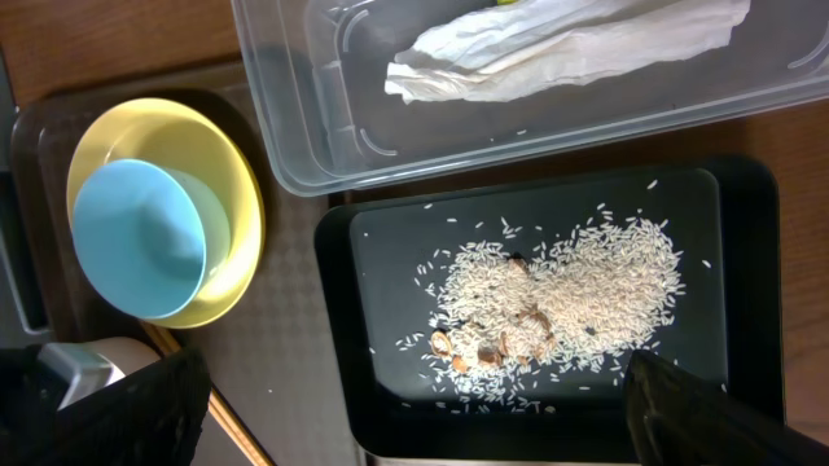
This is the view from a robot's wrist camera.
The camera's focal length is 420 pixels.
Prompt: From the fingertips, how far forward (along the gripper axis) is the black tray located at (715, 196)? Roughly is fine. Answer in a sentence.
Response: Projected onto the approach axis, the distance from the fingertips to the black tray located at (715, 196) comes to 0.18 m.

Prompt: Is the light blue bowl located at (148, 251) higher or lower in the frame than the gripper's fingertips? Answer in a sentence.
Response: The light blue bowl located at (148, 251) is higher in the frame.

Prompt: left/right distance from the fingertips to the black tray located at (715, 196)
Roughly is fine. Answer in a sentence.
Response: To be in line with the black tray located at (715, 196), the fingertips should slide 0.19 m to the right.

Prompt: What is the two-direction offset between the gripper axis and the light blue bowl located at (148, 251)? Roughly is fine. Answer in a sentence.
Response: The in-plane displacement from the gripper axis to the light blue bowl located at (148, 251) amounts to 0.23 m to the left and 0.09 m down.

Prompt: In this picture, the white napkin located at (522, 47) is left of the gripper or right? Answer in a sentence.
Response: In the photo, the white napkin is found to the right of the gripper.

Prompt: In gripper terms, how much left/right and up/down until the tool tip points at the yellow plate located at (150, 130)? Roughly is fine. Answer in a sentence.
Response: Getting the TCP in line with the yellow plate takes 0.22 m to the left and 0.00 m up.

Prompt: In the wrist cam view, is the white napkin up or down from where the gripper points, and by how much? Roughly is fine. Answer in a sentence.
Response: In tool coordinates, the vertical delta from the gripper's pointing axis to the white napkin is 0.07 m up.

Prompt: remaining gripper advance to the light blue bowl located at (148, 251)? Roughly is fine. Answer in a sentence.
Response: The forward offset of the light blue bowl from the gripper's fingertips along the tool axis is 0.25 m.

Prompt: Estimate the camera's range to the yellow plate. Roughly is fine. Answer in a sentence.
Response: The camera is separated from the yellow plate by 0.34 m.

